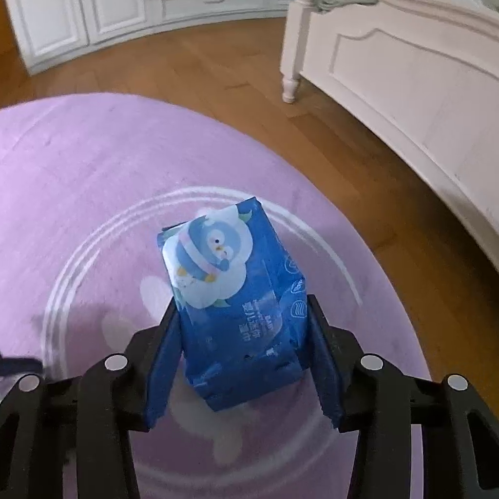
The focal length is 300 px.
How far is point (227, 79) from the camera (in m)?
1.260
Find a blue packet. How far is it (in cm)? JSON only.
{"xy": [238, 288], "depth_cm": 10.2}
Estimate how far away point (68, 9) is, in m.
1.169
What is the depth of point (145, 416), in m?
0.061
